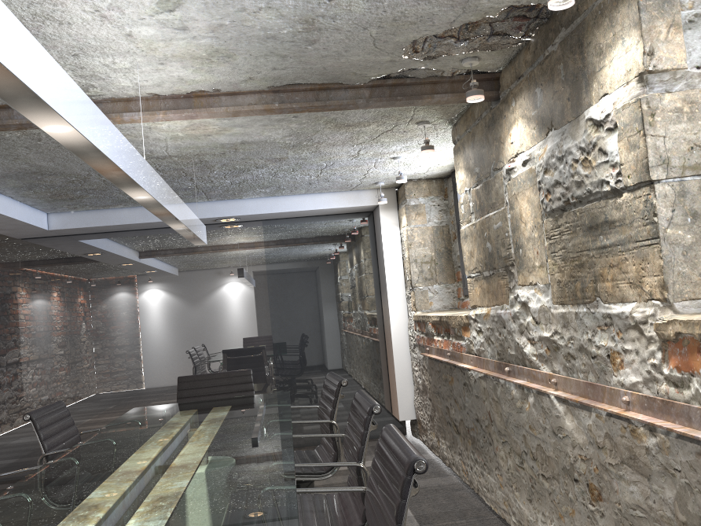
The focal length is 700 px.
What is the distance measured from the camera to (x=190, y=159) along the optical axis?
13.8 ft

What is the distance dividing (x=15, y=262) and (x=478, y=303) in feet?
13.8

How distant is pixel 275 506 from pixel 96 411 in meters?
4.74

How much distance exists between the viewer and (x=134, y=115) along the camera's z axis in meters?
2.96

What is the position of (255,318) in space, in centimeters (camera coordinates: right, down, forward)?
(-83, 48, 614)

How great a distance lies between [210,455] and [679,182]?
5.69ft

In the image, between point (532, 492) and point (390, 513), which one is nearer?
point (390, 513)

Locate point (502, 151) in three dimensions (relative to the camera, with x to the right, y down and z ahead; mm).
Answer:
(683, -501, 3121)

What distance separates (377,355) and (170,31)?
4253 mm

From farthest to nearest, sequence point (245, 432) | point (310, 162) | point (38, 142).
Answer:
point (310, 162), point (38, 142), point (245, 432)

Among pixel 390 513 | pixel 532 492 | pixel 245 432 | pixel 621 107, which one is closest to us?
pixel 390 513

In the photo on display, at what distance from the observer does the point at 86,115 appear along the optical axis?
5.44 ft

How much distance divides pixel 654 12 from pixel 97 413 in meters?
5.40

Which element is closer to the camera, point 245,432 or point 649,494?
point 649,494

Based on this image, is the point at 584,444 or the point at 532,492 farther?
the point at 532,492

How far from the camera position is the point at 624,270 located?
210 cm

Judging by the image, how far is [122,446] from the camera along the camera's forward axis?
2.78 m

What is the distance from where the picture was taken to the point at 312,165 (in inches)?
186

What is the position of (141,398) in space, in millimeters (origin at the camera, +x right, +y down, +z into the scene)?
(-1795, 1159, 6002)

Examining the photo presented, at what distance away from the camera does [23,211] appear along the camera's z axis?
5125 mm

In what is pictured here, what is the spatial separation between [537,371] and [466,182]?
1278 mm

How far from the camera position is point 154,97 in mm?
2995

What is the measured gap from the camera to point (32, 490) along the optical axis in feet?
7.07
